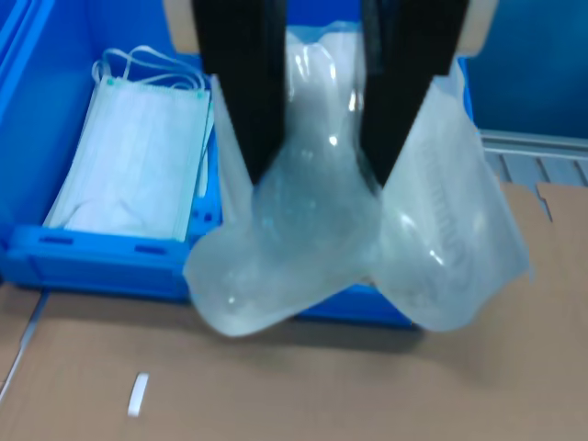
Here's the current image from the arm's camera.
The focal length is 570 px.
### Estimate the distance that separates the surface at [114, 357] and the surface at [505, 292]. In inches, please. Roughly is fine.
Approx. 12 inches.

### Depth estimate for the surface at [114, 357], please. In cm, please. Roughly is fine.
Approx. 38 centimetres.

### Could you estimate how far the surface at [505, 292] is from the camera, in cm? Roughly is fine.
Approx. 45 centimetres.

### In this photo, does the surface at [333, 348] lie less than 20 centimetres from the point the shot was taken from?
No.

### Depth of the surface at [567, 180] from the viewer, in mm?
Approx. 564 millimetres.

